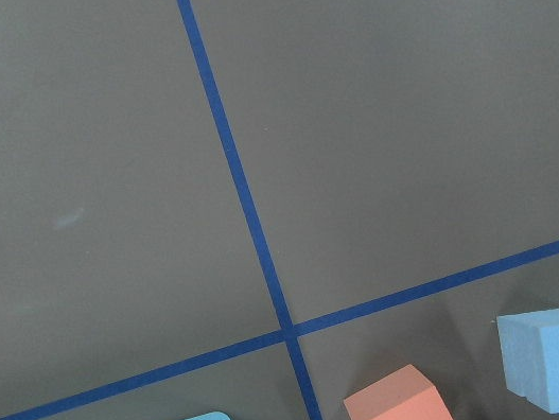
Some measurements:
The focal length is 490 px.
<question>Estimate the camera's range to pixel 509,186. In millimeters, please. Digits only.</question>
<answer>403</answer>
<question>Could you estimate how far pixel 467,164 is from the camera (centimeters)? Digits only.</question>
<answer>40.2</answer>
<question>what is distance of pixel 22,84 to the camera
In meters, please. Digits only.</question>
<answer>0.389</answer>
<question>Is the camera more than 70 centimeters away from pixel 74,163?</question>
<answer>no</answer>
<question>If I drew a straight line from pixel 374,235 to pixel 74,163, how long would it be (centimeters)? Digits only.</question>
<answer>24.6</answer>
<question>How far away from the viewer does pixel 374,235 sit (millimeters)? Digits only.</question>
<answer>396</answer>
